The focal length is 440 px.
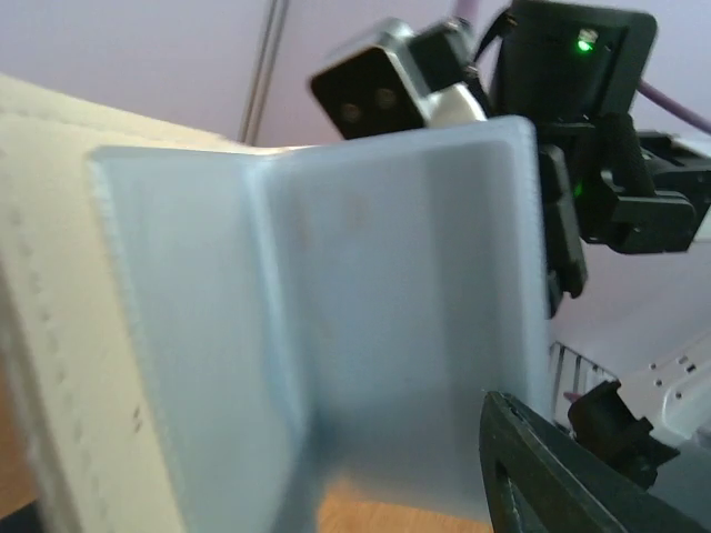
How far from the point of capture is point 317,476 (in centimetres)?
12.5

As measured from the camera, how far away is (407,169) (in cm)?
10.3

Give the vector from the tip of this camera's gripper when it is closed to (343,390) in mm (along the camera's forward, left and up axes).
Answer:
(25, 3, -1)

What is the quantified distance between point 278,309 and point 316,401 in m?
0.03

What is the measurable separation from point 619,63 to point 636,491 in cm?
22.3

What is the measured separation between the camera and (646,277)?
666 millimetres

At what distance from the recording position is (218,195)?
0.10 meters

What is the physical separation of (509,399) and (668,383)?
1.331 ft

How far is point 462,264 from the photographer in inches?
4.02

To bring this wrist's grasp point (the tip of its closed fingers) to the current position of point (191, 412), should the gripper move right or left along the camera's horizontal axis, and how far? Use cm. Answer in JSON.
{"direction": "left", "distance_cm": 3.2}

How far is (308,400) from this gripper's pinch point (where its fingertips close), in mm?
31

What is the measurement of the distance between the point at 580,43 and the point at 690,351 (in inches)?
13.09

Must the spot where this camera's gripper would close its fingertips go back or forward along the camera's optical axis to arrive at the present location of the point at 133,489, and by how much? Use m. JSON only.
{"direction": "back", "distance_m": 0.032}

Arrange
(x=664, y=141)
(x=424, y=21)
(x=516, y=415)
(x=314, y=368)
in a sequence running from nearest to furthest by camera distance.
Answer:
1. (x=516, y=415)
2. (x=314, y=368)
3. (x=664, y=141)
4. (x=424, y=21)

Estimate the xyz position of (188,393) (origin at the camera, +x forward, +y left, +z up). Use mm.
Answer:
(82, 31, -25)

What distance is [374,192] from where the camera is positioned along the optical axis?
107mm

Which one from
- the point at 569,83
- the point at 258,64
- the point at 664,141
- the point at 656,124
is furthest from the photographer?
the point at 258,64

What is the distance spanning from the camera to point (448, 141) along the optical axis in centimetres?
9.9

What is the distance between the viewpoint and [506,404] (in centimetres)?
9.0

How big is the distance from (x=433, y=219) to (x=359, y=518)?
388mm

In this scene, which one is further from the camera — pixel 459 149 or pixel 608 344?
pixel 608 344

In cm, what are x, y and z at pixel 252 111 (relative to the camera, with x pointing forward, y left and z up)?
(88.3, 20.2, 30.9)

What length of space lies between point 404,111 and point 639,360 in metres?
0.74

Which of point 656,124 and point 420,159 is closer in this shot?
point 420,159

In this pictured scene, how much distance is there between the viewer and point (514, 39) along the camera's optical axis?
212mm

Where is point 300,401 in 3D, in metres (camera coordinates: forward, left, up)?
(0.121, 0.014, -0.039)

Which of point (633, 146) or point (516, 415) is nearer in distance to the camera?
point (516, 415)
